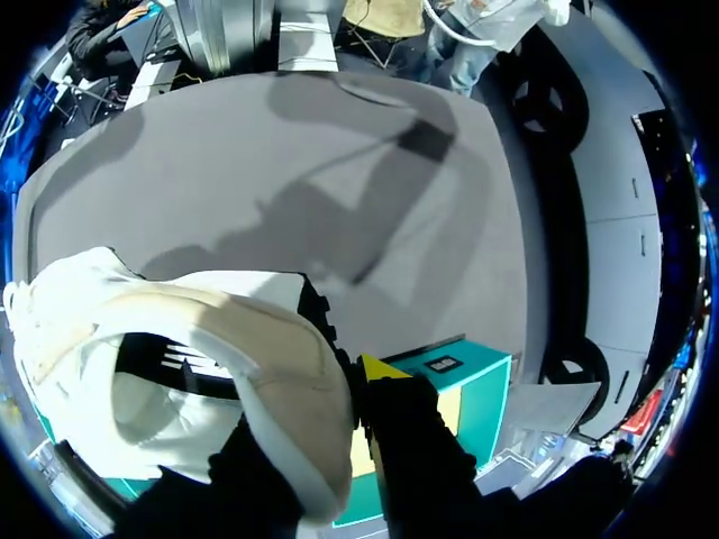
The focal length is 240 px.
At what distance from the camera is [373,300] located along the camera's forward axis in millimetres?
408

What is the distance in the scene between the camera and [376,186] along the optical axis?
0.41 metres

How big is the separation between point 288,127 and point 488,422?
0.72 metres

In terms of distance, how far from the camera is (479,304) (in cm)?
48.0

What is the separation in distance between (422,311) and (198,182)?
1.549 feet

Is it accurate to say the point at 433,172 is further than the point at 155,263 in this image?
Yes

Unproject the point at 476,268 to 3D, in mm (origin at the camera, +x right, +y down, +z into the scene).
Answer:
(276, 0, 478)

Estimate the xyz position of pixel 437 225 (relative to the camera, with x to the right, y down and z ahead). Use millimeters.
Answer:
(169, -87, 447)

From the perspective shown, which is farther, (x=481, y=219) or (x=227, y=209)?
(x=481, y=219)

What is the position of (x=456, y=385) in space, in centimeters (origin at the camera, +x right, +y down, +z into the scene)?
(15.4, 17.3, 29.7)

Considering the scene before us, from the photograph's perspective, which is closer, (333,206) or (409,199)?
(333,206)

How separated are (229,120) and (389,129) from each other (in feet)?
1.03

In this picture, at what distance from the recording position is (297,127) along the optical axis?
14.59 inches

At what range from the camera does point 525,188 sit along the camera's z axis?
1.66 m

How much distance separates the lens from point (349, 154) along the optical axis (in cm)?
39.8

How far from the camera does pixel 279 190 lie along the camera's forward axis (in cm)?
36.5

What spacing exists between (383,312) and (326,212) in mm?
199

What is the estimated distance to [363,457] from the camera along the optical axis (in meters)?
0.39

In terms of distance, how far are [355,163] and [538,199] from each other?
227.2 centimetres

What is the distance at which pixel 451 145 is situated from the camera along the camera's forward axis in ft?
1.53

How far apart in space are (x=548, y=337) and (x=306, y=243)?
2.56 m
